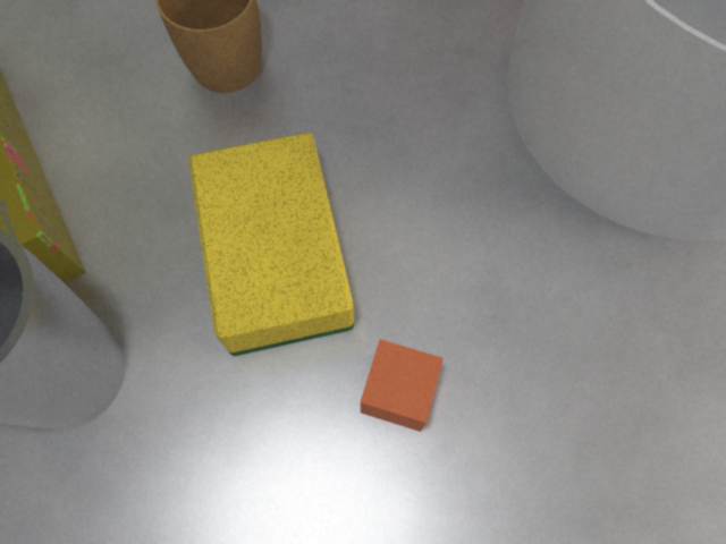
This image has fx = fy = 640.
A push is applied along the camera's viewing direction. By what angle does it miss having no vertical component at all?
About 68°.
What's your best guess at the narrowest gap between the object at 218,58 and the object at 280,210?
About 5.1 cm.
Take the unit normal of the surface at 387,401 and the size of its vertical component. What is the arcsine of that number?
About 90°.
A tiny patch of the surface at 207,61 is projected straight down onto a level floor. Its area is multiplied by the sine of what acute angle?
About 3°.
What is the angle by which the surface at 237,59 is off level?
About 86°.
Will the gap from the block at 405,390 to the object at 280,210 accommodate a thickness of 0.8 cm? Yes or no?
Yes.
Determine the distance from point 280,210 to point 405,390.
About 9.7 cm.
